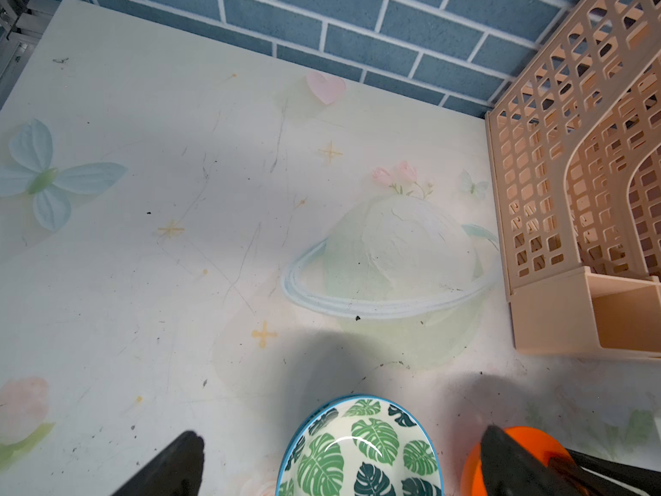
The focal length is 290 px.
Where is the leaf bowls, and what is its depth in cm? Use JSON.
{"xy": [361, 456], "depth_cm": 24.5}
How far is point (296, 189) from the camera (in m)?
0.33
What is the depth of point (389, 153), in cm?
37.1
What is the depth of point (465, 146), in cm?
40.4
